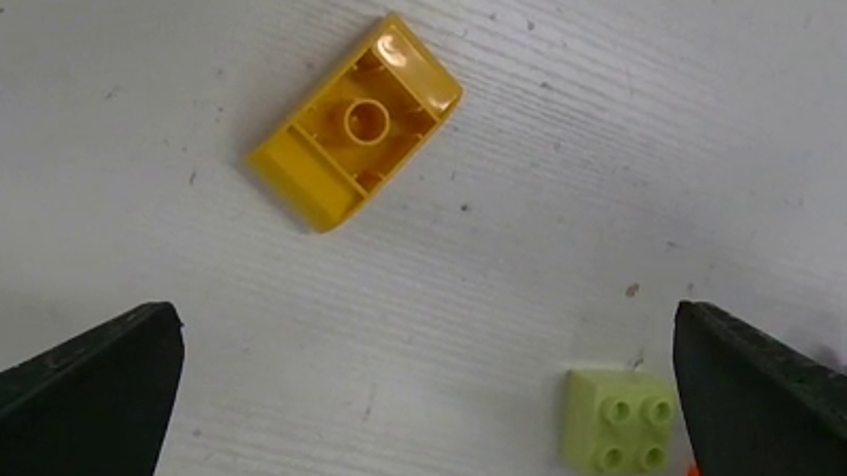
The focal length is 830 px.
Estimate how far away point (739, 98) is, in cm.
30.0
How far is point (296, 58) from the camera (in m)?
0.245
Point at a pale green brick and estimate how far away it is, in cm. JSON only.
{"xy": [620, 411], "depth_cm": 27.5}
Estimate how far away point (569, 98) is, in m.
0.277
